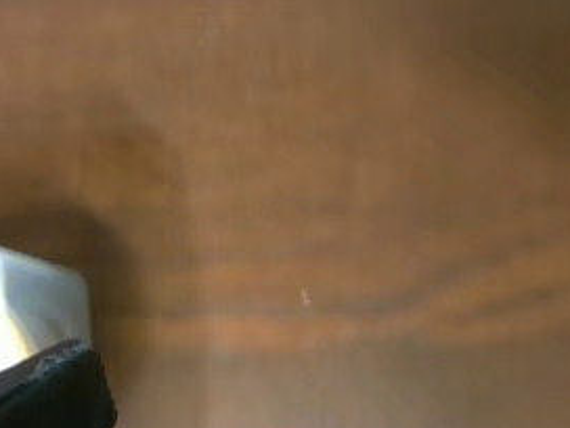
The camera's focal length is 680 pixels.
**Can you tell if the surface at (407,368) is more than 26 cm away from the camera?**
yes

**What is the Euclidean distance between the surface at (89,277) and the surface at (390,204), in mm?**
156

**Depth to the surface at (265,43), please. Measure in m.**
0.371

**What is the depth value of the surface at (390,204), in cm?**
34.2

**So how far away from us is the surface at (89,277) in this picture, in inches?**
14.6

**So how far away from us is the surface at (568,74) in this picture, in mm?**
331

